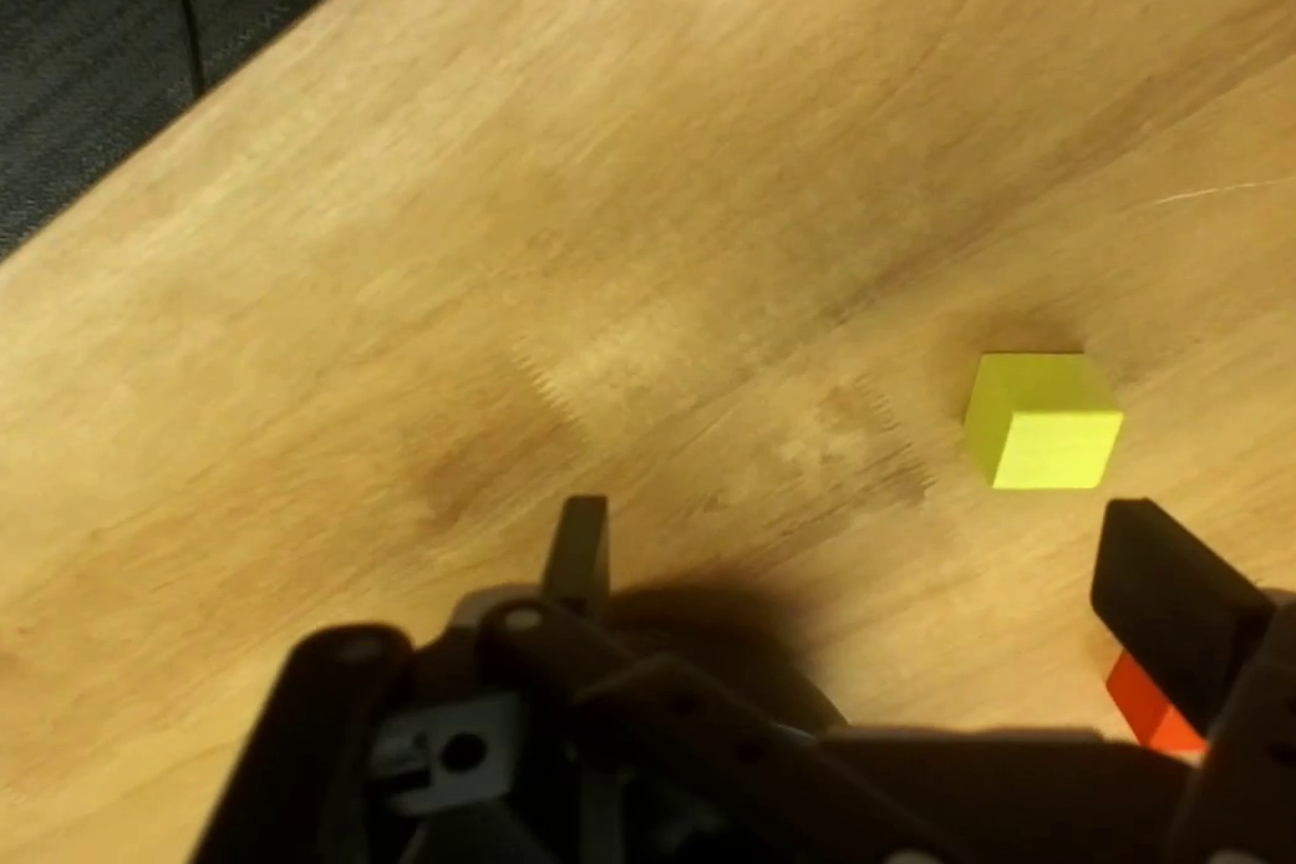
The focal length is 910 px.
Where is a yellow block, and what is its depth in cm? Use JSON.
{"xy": [1042, 423], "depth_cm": 26.8}
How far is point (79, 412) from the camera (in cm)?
27.1
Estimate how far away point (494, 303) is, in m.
0.263
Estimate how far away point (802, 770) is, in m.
0.082
